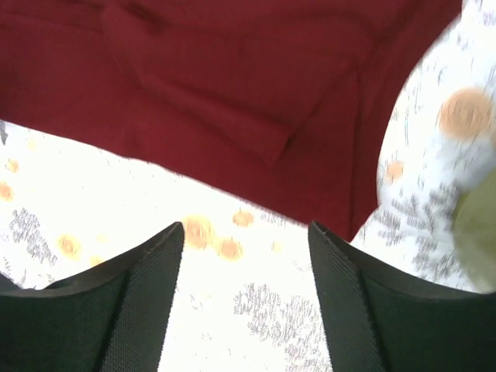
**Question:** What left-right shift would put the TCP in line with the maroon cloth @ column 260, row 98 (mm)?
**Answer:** right by 12

